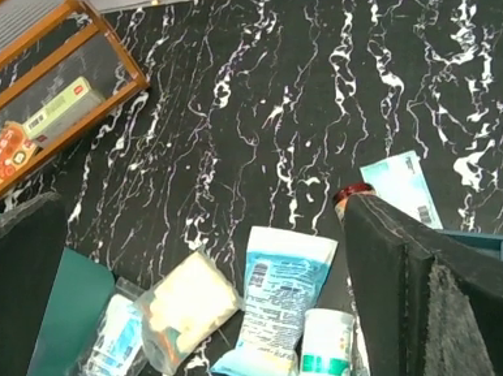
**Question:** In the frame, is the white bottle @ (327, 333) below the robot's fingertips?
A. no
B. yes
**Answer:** B.

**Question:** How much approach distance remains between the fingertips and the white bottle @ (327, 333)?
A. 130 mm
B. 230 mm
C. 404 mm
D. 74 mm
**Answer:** D.

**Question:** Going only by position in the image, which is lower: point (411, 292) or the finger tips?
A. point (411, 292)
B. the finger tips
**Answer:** A.

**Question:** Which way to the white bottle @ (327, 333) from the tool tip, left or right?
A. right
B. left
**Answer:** A.

